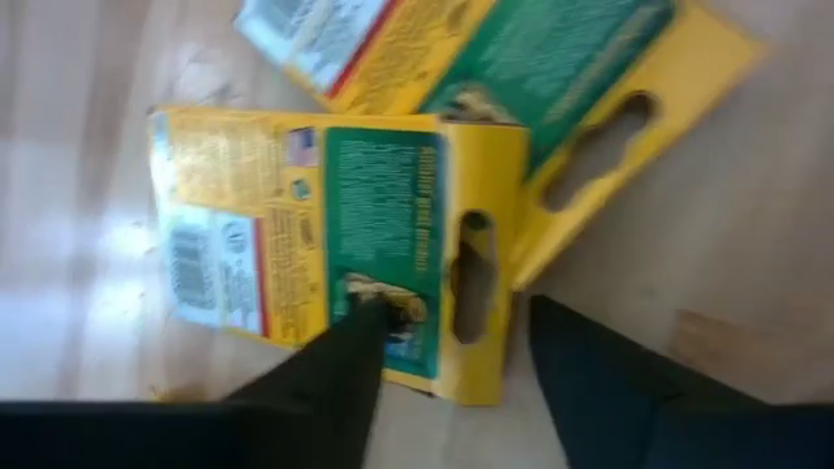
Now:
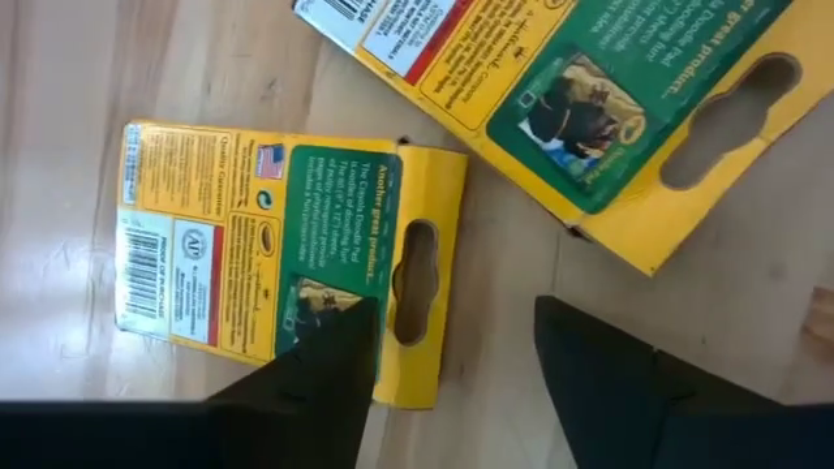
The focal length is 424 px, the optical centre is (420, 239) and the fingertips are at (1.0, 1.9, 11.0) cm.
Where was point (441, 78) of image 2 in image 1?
[354, 96]
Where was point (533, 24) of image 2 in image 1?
[434, 49]
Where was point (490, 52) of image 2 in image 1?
[397, 74]
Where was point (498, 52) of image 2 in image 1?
[404, 75]
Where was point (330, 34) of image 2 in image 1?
[264, 50]
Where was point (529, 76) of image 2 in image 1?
[431, 97]
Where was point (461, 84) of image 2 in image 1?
[372, 102]
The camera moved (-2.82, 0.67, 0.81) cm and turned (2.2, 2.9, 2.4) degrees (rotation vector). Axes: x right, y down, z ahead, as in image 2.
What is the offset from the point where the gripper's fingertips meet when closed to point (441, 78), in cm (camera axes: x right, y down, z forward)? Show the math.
Same point in image 1: (354, 96)
Lens distortion: small
With the camera's turn undone = (354, 96) rotated by (-2.2, -2.9, -2.4) degrees = (327, 116)
Disparity in x = 327 - 441 = -114 px
Pixels from centre = 327 - 420 = -93 px
Depth = (focal length * move right - pixels from centre * move ahead) / disparity = (424 * (-2.82) - (-93) * 0.81) / (-114) = (-1195.68 - (-75.33)) / (-114) = -1120.35 / (-114) = 9.8 cm
Right of the camera = (x - centre x) * depth / focal length = (441 - 420) * 9.8 / 424 = 0.5 cm
Down from the camera = (y - centre y) * depth / focal length = (78 - 239) * 9.8 / 424 = -3.7 cm
From the fingertips = (right, down, depth) - fingertips = (0.5, -3.7, 9.8) - (1.0, 1.9, 11.0) = (-0.5, -5.6, -1.2) cm
If I closed now, would that point be between the fingertips? no
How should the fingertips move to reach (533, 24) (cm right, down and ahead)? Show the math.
Same point in image 1: (434, 49)
Lens distortion: small
With the camera's turn undone = (434, 49) rotated by (-2.2, -2.9, -2.4) degrees = (405, 68)
Disparity in x = 405 - 533 = -128 px
Pixels from centre = 405 - 420 = -15 px
Depth = (focal length * move right - pixels from centre * move ahead) / disparity = (424 * (-2.82) - (-15) * 0.81) / (-128) = (-1195.68 - (-12.15)) / (-128) = -1183.53 / (-128) = 9.2 cm
Right of the camera = (x - centre x) * depth / focal length = (533 - 420) * 9.2 / 424 = 2.5 cm
Down from the camera = (y - centre y) * depth / focal length = (24 - 239) * 9.2 / 424 = -4.7 cm
From the fingertips = (right, down, depth) - fingertips = (2.5, -4.7, 9.2) - (1.0, 1.9, 11.0) = (1.5, -6.6, -1.8) cm
If I closed now, would that point be between the fingertips? no
